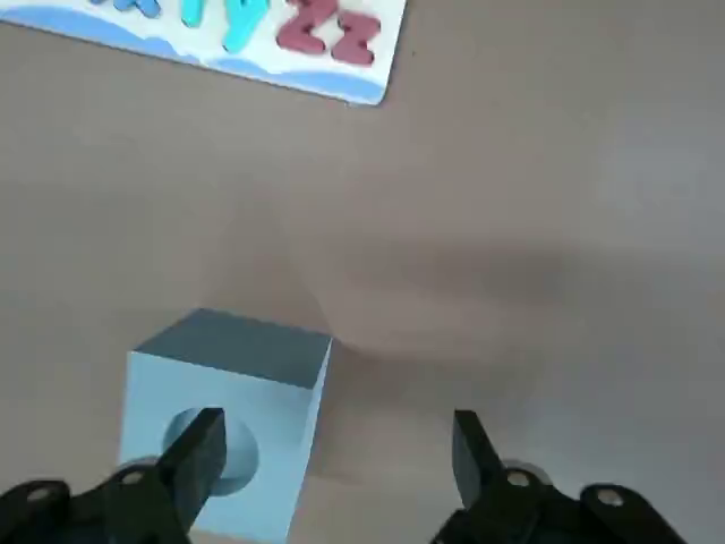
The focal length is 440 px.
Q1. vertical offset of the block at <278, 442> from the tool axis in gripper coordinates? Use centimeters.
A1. It's 3.7 cm down in the gripper's frame.

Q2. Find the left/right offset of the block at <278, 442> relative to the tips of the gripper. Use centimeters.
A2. Close to 3.5 cm to the left.

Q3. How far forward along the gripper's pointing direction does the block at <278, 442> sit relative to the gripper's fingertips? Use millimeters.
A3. Estimated 54 mm.

